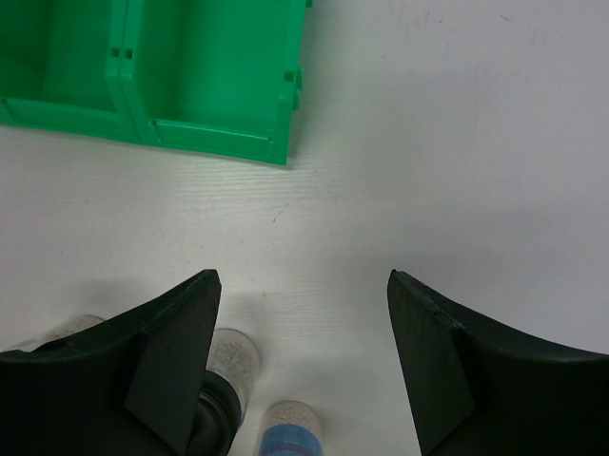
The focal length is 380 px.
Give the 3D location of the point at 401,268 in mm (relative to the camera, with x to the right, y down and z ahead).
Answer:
(89, 37, 334)

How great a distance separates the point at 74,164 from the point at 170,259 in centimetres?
12.4

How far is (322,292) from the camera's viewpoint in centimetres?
33.8

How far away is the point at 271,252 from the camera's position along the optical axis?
0.337 m

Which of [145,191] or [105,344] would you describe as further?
[145,191]

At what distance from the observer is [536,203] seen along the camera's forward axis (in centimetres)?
32.7

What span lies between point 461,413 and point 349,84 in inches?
11.79

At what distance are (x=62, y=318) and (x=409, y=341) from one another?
34.9cm

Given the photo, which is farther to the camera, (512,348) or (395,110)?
(395,110)

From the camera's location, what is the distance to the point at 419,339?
0.106m

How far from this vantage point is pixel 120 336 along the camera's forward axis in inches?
3.21

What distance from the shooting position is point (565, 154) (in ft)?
1.063

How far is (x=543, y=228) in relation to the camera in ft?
1.076

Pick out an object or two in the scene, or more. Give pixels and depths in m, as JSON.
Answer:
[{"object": "blue-labelled jar", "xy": [290, 429], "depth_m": 0.299}, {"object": "pale jar", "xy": [233, 356], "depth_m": 0.298}]

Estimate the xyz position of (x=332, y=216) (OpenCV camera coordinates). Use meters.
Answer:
(0.028, -0.009, 0.333)

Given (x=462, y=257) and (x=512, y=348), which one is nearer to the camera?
(x=512, y=348)

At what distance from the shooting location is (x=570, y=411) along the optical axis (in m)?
0.050

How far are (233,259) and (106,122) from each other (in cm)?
15.3
